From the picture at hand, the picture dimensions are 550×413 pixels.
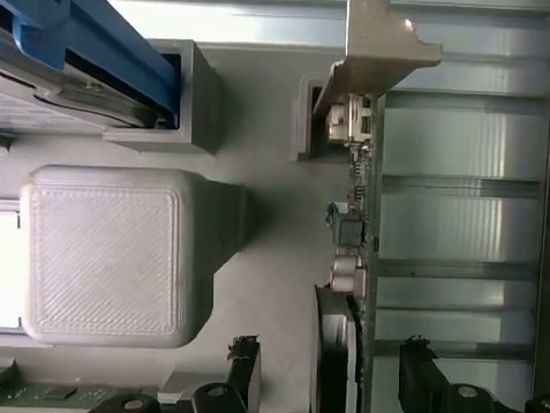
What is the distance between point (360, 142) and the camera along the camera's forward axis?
5.25 inches

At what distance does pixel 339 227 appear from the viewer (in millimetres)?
144

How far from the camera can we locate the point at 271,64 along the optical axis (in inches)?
8.27

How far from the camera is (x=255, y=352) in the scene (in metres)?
0.142

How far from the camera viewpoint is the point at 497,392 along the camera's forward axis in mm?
212

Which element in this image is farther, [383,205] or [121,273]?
[383,205]

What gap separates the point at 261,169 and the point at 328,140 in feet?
0.150

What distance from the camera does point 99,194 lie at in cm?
7.1

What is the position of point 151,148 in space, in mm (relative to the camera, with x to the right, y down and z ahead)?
(-52, -25, 197)

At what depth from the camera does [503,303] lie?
0.689 ft

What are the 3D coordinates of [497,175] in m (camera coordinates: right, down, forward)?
(0.105, -0.015, 0.208)

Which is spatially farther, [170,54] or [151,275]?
[170,54]

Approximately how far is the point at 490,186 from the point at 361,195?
0.098 meters

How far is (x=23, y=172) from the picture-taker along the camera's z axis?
0.215 metres

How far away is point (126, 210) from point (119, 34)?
0.227 ft

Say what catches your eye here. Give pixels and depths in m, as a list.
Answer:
- gpu [353,228]: 0.141 m

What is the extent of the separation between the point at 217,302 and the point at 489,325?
0.431ft

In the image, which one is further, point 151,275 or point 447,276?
point 447,276
